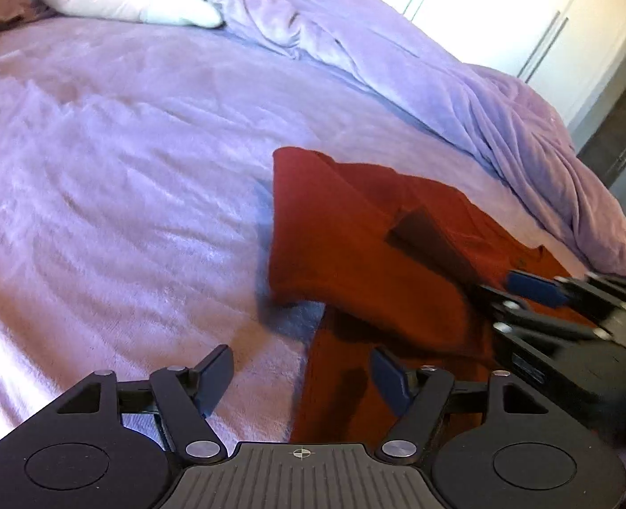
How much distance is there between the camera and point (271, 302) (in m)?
0.187

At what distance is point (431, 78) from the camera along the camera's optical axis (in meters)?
0.534

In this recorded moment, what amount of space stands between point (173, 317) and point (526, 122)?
916 mm

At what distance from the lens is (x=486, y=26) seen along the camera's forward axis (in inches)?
56.69

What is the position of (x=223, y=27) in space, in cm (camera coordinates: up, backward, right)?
(49.1, -57.6, -18.6)

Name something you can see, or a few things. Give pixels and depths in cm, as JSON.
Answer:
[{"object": "lilac bedspread", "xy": [99, 178], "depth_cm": 19.6}, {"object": "bunched lilac duvet", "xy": [454, 89], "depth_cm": 54.7}, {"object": "dark red knit cardigan", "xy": [344, 244], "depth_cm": 19.6}]

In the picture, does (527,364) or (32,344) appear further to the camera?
(527,364)

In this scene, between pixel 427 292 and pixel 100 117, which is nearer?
pixel 427 292

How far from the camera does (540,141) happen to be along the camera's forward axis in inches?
21.31

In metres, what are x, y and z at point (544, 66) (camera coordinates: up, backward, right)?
(1.166, -1.421, 1.420)

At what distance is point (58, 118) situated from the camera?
0.714 feet

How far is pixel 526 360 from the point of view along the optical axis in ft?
0.435

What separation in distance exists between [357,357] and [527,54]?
220.6cm

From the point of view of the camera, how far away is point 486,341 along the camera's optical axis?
0.625ft

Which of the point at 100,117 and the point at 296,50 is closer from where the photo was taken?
the point at 100,117

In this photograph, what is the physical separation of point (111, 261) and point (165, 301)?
0.133 feet

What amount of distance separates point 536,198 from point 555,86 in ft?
5.621

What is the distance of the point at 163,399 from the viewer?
0.077 meters
